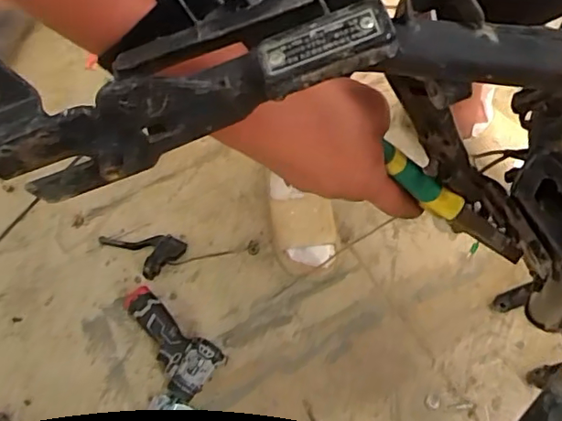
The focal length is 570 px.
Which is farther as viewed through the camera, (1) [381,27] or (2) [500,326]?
(2) [500,326]

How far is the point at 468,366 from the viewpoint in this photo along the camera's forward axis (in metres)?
0.984

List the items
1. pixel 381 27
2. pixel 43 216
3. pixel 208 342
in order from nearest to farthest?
1. pixel 381 27
2. pixel 208 342
3. pixel 43 216

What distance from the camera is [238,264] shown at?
1041 mm

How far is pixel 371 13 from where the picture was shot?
9.61 inches

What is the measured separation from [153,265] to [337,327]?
13.66 inches

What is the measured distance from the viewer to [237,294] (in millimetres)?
1025

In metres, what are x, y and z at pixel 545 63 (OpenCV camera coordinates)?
(0.109, -0.060, 0.233)

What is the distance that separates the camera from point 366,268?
1044 mm

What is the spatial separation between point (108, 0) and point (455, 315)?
876 millimetres

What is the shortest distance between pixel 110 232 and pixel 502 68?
36.50 inches

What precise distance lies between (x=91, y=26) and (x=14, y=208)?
895mm

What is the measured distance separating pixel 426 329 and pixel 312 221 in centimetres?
27.8

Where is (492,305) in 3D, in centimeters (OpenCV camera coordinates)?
(37.6, 16.8, 100.2)

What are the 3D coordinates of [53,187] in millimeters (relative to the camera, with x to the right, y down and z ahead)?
(-121, -12, 300)

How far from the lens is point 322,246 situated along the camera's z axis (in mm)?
992

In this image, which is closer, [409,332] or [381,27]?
[381,27]

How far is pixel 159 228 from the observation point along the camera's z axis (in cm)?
106.0

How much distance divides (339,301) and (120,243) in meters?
0.419

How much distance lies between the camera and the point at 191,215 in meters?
1.070

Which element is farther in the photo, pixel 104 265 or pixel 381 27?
pixel 104 265

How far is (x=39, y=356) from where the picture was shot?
98.7 cm

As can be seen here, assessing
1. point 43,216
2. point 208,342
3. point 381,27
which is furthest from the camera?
point 43,216
